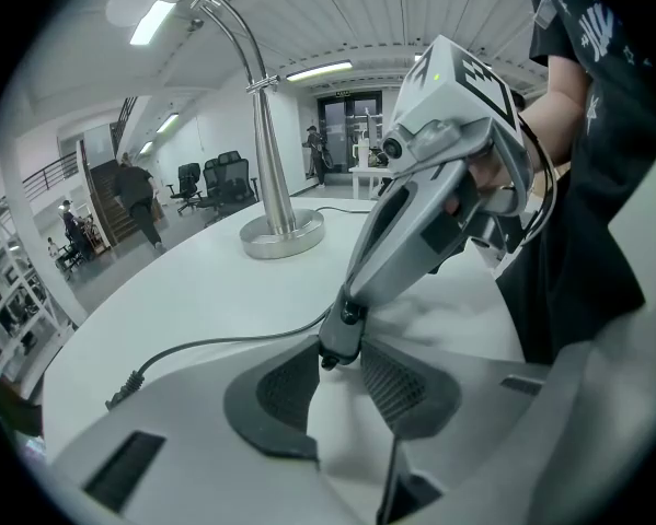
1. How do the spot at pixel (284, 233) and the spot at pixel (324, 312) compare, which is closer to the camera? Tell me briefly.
It looks like the spot at pixel (324, 312) is nearer.
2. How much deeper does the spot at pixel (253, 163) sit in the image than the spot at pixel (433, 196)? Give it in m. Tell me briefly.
The spot at pixel (253, 163) is farther by 2.543 m.
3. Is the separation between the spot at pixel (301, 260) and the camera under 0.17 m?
no
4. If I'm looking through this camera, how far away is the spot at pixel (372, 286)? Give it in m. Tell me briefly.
It's 0.089 m away.
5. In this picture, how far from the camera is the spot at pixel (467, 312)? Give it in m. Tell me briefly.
0.134 m.
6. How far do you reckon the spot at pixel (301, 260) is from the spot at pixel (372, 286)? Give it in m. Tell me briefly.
They're about 0.158 m apart.
